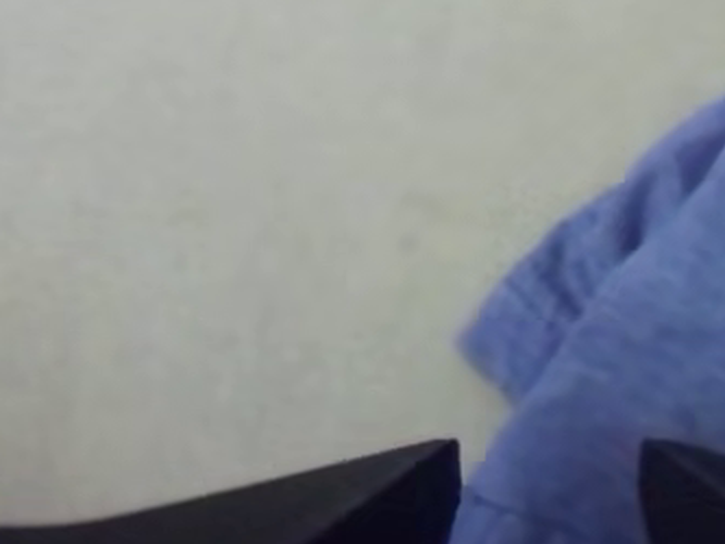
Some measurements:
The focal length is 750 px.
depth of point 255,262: 0.177 meters
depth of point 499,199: 0.156 meters
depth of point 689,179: 0.128 meters
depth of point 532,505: 0.126 meters
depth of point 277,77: 0.188 meters
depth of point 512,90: 0.161 meters
